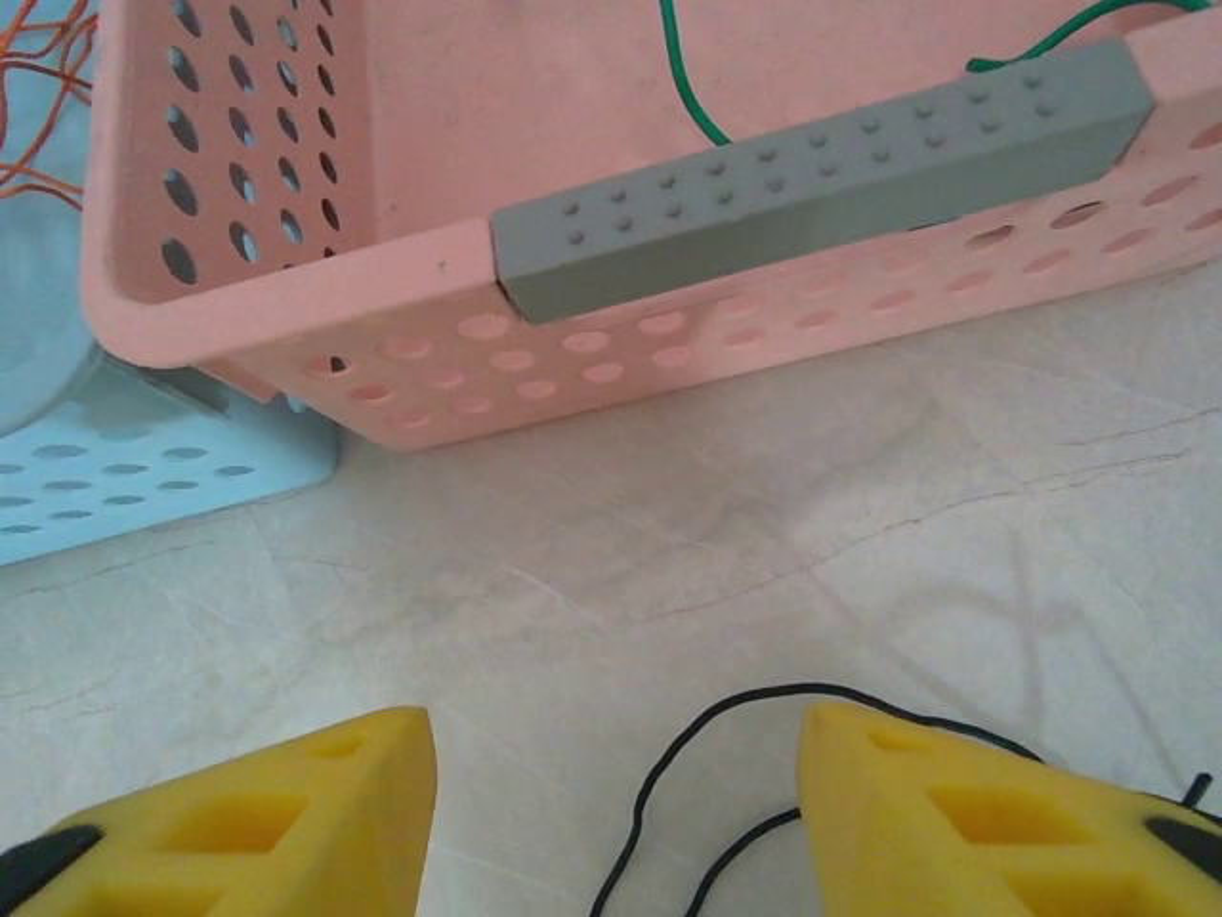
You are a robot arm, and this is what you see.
Input: Find the grey block. Give the pixel, then the depth in cm. If something is missing from the image, reply "N/A".
Output: x=821, y=184, 9 cm
Input: At which pixel can you see the pink basket, and how far away, in cm? If something is missing from the image, reply "N/A".
Output: x=285, y=325, 10 cm
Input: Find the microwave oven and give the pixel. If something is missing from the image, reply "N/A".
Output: N/A
